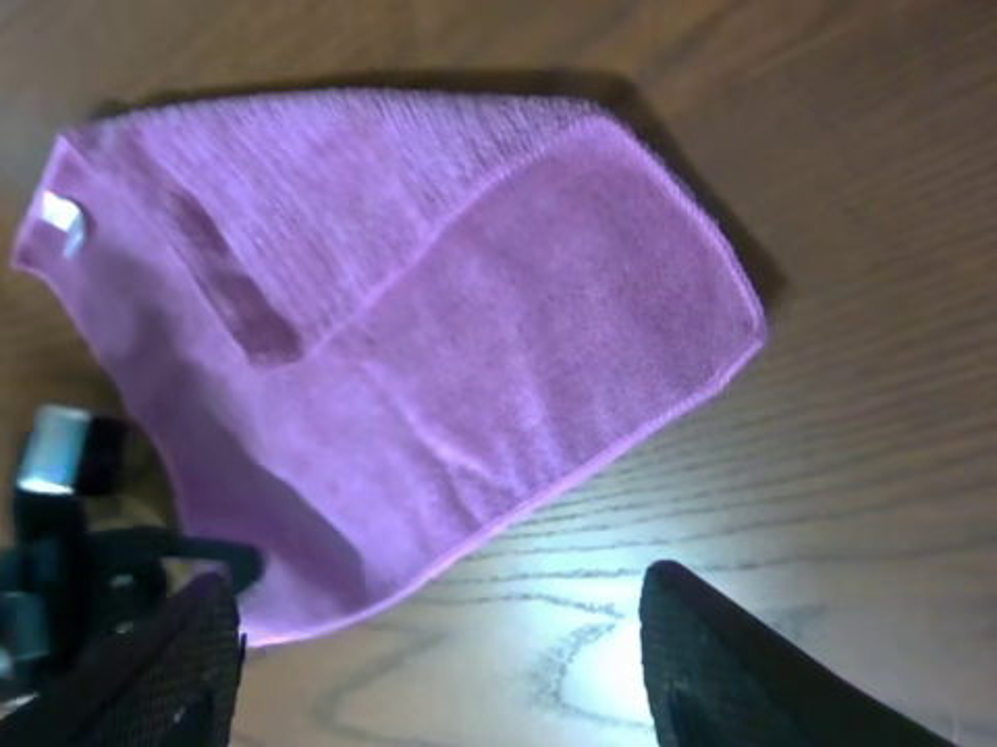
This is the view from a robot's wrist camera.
> How far away does the white tag sit from the point where this was shot? No need to be exact.
~377 mm.
> How far does the arm still need to advance before the fingertips are even with the lilac cloth at (401, 289)? No need to be exact.
~205 mm.
> What lateral correction lines the TCP up with the white tag? No need to be exact.
207 mm left.
> What side-to-side motion aligns the claw with the lilac cloth at (401, 289)? No need to be exact.
12 mm left.
